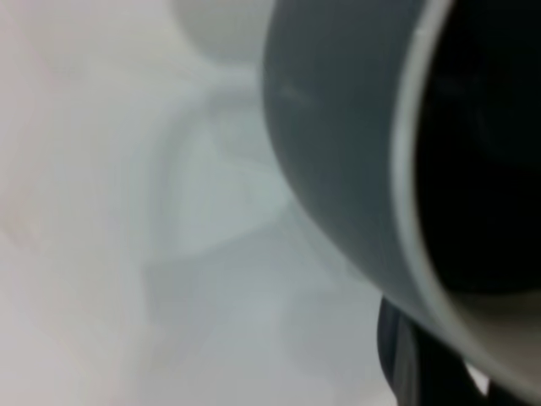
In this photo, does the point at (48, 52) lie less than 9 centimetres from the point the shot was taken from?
no
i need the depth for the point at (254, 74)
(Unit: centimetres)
15.8 centimetres
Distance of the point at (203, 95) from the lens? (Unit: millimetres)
158 millimetres
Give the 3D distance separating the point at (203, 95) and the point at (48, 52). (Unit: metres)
0.045 metres
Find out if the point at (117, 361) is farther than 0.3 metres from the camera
no
